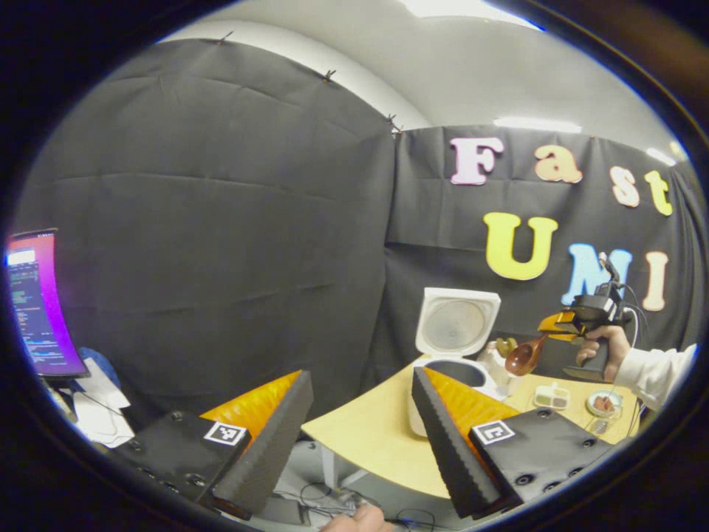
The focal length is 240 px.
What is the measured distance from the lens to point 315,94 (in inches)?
32.28

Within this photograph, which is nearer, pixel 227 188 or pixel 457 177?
pixel 227 188

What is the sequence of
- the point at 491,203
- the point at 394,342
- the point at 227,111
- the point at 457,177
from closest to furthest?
the point at 227,111
the point at 491,203
the point at 457,177
the point at 394,342

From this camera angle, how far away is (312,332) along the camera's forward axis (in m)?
1.013

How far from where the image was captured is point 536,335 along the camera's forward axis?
827 millimetres

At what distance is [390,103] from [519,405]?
3.262m

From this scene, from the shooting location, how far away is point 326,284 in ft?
3.447

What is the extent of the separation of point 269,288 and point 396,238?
81.7 centimetres

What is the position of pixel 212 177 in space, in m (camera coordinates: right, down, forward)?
(-0.447, -0.315, 0.593)

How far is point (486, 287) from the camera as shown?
1015mm

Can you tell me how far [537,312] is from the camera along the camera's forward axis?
84.0 centimetres

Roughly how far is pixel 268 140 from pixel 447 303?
0.898 m

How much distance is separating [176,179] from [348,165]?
79.7 centimetres

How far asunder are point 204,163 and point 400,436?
3.630 ft

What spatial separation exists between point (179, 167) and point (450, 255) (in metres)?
1.237

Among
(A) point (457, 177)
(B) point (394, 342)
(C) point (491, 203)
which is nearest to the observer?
(C) point (491, 203)

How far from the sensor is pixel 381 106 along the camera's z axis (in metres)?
2.077

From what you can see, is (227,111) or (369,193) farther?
(369,193)

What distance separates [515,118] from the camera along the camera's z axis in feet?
6.619

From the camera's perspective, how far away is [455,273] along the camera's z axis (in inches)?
44.17

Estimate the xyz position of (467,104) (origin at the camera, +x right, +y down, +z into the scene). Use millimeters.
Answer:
(1483, -2475, 2164)

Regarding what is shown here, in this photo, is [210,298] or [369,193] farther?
[369,193]

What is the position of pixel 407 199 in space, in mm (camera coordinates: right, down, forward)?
(311, -446, 1323)
